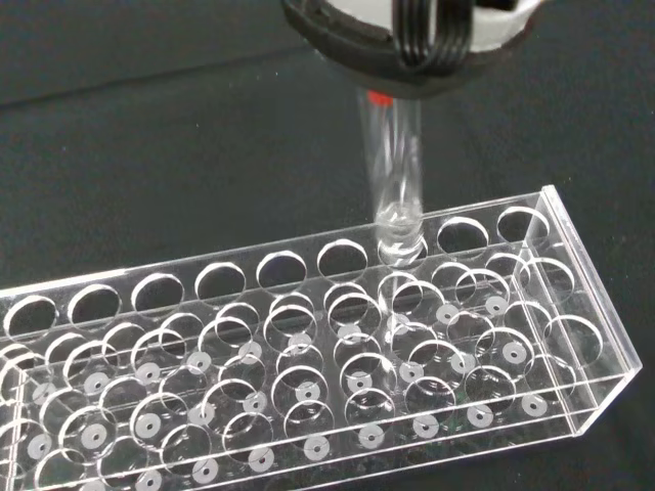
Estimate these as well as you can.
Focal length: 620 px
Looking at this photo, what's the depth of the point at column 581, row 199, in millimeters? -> About 335mm
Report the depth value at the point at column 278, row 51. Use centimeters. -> About 41.5cm
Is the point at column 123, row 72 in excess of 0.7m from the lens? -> No
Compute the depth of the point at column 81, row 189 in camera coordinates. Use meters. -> About 0.361m
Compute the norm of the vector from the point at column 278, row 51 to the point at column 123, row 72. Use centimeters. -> About 10.3cm
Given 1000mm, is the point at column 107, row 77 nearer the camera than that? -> Yes
